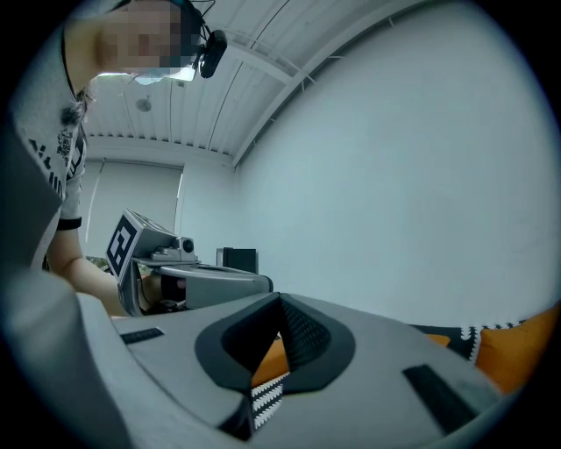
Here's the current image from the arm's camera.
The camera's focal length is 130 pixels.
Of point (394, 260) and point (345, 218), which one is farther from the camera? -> Point (345, 218)
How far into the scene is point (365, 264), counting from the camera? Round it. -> 62 cm
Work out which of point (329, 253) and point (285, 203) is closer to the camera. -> Point (329, 253)
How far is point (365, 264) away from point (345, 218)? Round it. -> 28 cm
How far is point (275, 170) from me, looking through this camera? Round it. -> 139 cm
